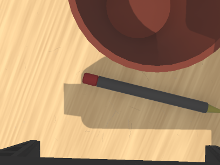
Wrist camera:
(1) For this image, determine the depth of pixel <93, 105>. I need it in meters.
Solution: Approx. 0.222 m
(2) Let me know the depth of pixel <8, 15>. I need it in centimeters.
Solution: Approx. 21.0 cm
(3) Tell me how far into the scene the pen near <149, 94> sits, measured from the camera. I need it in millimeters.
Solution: Approx. 210 mm
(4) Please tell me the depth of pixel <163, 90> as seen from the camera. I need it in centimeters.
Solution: Approx. 21.9 cm
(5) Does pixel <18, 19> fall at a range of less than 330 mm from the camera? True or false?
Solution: True
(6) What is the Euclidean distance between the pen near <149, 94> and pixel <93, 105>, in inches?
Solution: Approx. 1.9 in
